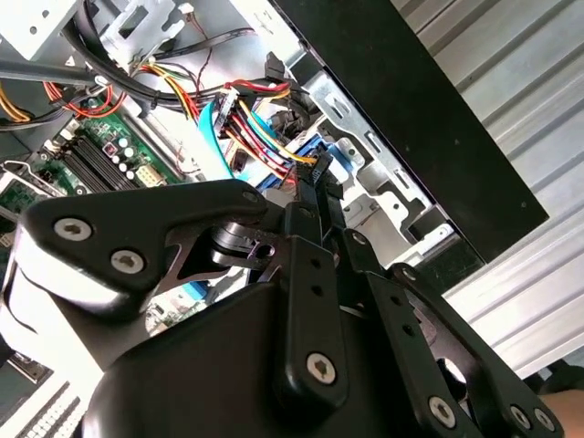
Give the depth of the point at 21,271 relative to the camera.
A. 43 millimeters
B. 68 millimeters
B
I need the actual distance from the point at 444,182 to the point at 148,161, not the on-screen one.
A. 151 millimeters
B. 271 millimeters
B
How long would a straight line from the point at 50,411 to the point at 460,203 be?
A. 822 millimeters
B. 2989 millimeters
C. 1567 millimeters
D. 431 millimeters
D
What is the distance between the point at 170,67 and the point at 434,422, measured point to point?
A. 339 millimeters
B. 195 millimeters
A
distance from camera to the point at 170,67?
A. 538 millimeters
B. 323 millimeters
B
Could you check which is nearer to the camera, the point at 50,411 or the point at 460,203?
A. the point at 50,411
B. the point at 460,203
B
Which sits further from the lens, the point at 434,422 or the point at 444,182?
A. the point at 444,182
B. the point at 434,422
A
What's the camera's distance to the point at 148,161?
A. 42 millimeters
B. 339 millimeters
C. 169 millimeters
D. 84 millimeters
B
